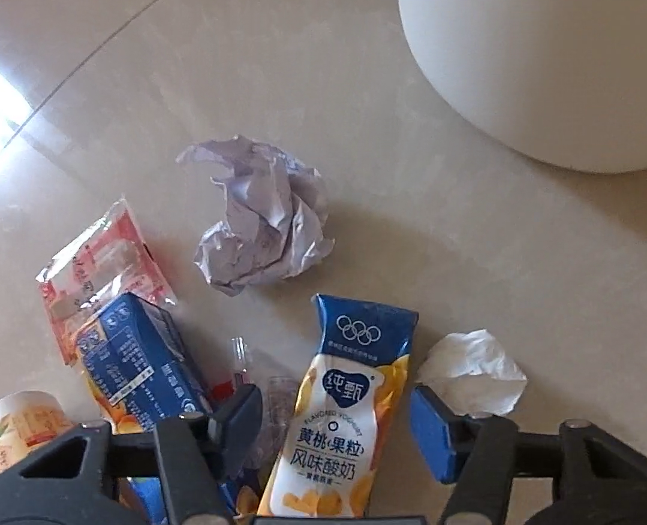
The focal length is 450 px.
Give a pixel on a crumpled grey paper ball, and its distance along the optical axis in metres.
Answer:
(261, 216), 0.236 metres

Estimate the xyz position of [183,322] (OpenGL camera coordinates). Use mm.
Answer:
(-82, -34, -258)

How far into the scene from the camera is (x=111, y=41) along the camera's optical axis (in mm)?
359

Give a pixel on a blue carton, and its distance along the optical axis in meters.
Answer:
(136, 365), 0.202 meters

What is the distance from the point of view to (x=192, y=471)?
78 mm

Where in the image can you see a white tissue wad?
(474, 373)

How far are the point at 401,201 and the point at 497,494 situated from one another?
8.35 inches

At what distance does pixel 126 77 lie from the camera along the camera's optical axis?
33.7cm

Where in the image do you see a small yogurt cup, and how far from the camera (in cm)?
(15,425), 19.7 cm

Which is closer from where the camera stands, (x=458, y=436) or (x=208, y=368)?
(x=458, y=436)

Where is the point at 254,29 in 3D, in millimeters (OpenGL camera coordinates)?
(-57, 190, -333)

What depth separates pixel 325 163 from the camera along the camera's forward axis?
0.280 metres

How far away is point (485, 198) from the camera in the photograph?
256 mm

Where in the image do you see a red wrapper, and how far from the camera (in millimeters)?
(100, 269), 256 millimeters

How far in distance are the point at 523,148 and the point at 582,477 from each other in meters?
0.213

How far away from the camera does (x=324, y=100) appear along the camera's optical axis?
297mm

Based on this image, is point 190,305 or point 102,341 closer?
point 102,341

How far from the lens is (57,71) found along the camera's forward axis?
1.188 feet

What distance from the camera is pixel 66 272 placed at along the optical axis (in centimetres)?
25.9

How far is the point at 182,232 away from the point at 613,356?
26.8cm

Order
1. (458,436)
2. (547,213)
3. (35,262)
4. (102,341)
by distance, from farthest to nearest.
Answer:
1. (35,262)
2. (547,213)
3. (102,341)
4. (458,436)
